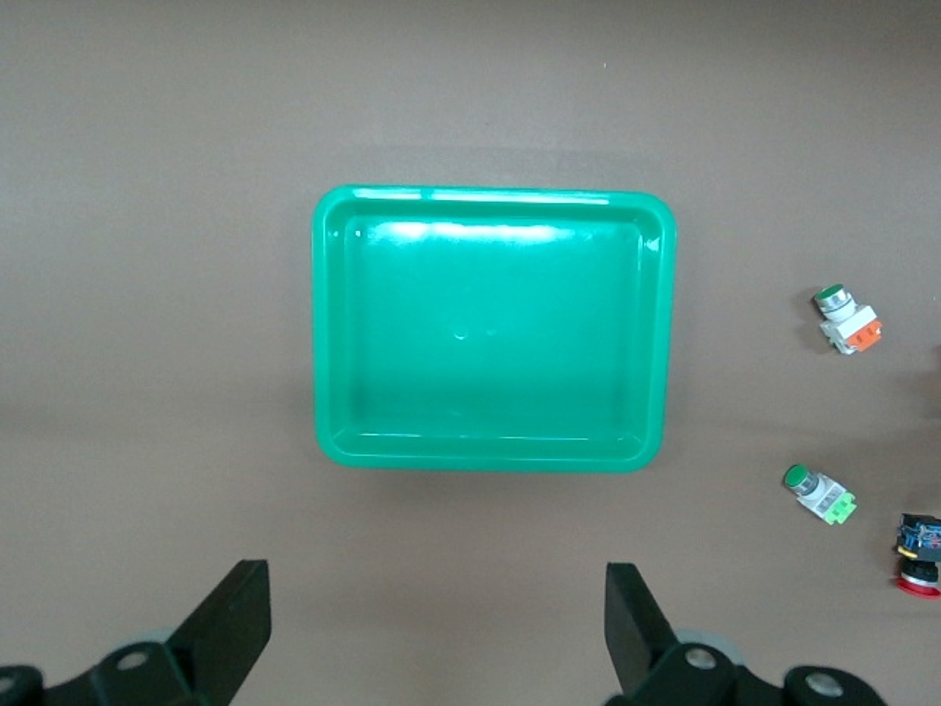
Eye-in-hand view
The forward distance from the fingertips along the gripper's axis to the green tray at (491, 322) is 0.396 m.
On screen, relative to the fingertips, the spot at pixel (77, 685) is lower.
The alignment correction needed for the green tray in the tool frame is 0.026 m right and 0.063 m up.
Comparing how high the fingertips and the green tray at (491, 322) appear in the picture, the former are lower.
